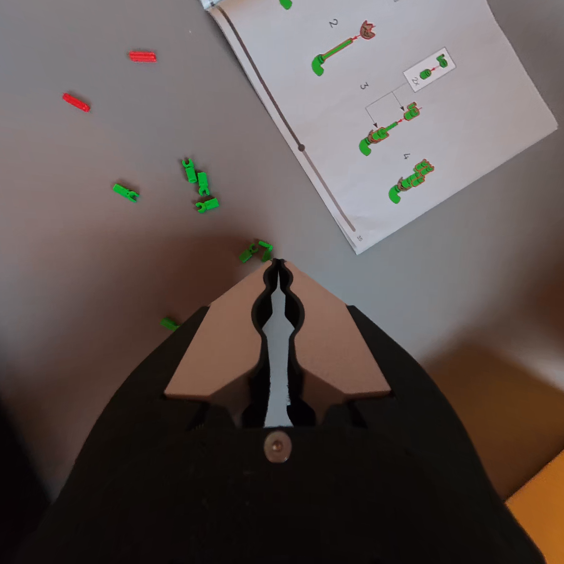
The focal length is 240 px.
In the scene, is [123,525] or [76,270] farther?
[76,270]

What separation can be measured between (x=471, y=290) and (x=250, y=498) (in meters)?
0.19

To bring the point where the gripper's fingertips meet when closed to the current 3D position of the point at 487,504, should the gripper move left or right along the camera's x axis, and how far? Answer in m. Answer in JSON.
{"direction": "right", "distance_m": 0.041}

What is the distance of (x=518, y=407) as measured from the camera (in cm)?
16.9

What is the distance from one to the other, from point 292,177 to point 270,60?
0.08m

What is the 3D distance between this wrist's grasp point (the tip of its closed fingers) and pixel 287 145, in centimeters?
8.1

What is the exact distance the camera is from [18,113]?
0.15m

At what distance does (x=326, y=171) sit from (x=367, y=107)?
53mm

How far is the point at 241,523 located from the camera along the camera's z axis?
0.133 feet

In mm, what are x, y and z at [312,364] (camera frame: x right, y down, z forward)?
(9, 25, 72)

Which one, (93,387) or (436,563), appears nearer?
(436,563)

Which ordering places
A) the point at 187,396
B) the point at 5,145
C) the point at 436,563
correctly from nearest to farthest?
the point at 436,563 → the point at 187,396 → the point at 5,145

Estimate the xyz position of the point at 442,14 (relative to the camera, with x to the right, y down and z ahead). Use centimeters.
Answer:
(11.3, -18.7, 16.6)

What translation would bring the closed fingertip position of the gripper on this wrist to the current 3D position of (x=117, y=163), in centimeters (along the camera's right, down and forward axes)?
(-10.6, -6.5, 0.2)

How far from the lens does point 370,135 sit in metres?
0.17

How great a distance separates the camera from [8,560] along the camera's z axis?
132 millimetres

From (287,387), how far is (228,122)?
0.18 metres

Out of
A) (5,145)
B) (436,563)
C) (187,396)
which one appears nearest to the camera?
(436,563)

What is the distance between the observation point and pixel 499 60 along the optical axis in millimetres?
170

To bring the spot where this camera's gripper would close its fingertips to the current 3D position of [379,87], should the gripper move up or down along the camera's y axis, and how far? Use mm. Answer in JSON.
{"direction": "up", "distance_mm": 122}

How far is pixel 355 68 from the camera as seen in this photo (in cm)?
16.3

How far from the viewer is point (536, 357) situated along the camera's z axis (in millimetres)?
170

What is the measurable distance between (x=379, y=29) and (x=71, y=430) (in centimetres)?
33.7

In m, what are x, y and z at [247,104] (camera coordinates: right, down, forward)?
(-0.024, -0.120, 0.160)

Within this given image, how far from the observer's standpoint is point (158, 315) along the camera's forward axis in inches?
6.17

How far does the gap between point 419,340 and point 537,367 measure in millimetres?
90
